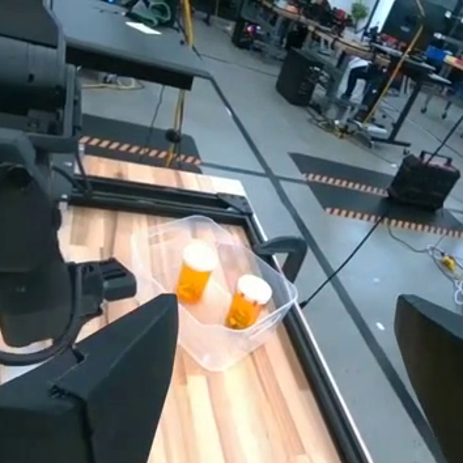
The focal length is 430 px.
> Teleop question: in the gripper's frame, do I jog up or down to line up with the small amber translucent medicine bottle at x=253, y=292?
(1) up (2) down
(2) down
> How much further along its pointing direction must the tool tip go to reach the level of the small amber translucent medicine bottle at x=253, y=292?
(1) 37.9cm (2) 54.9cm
(1) 37.9cm
